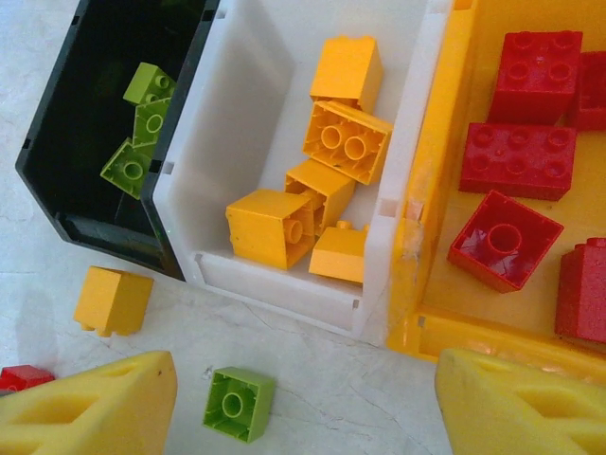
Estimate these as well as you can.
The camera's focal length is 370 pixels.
How far forward, along the gripper's axis, is the lime green brick at (127, 168) from the tips of the jaws?
19.4 cm
What translation, sideways and vertical only, points the jaws at the white bin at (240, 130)?
left: 3.7 cm, up: 2.7 cm
I want to know how far the small red studded plastic brick at (540, 61) is from the camera.
16.9 cm
Tell me whether the small red studded plastic brick at (540, 61) is left or right of the end effector.
right
For a student exercise: find the displacement, in the gripper frame, from the fingertips to the lime green lego at (240, 395).
left: 3.4 cm, down: 10.1 cm, forward: 7.5 cm
How far left or right of the fingertips is the lime green brick at (127, 168)?
left: 12.8 cm
